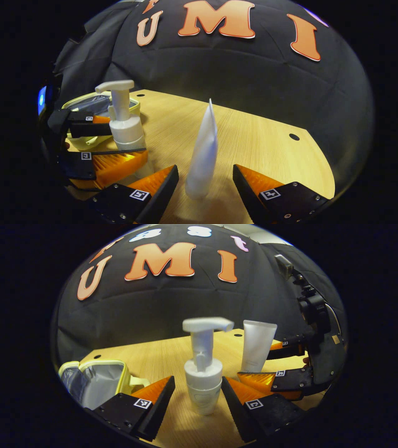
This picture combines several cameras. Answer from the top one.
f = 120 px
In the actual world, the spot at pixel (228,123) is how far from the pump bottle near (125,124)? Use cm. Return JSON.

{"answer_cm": 35.7}

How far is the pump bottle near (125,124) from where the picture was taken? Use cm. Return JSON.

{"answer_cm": 11.4}

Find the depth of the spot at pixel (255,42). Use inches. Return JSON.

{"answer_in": 13.1}

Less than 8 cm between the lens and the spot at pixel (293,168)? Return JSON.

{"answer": false}

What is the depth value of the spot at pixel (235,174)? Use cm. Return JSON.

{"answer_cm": 12.6}

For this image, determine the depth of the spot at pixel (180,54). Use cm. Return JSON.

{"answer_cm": 50.0}

